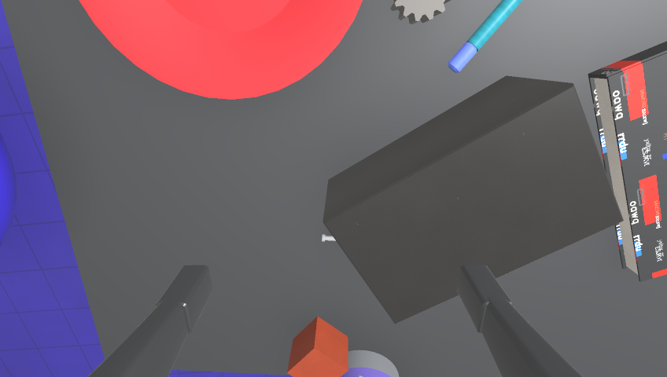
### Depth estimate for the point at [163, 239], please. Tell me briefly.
Looks like 22.1 centimetres.

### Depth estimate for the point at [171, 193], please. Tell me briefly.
Looks like 20.9 centimetres.

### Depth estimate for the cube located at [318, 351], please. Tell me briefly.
Looks like 21.4 centimetres.

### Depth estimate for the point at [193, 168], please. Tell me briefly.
Looks like 20.2 centimetres.

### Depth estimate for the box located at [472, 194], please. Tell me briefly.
Looks like 14.2 centimetres.

